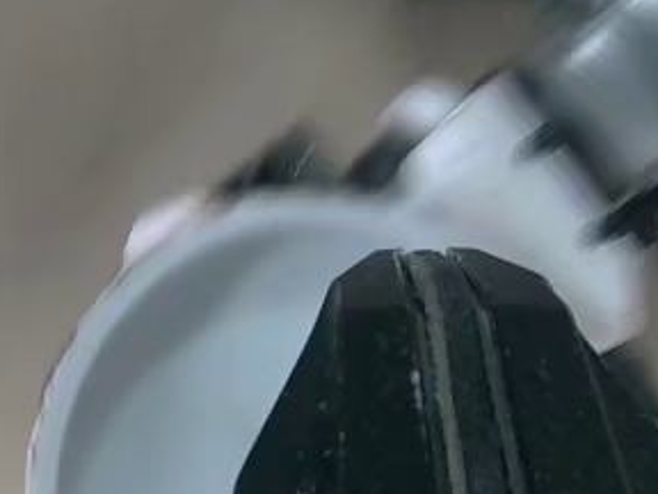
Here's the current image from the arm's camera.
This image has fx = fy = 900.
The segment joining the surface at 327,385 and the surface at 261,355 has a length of 3.5 centimetres.
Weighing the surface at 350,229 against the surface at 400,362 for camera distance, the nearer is the surface at 400,362.
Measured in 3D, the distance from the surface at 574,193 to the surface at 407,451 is 15.4 centimetres.
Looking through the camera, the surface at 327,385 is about 7.0 centimetres away.
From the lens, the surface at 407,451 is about 6.3 centimetres away.
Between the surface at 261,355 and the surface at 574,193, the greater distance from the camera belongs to the surface at 574,193.
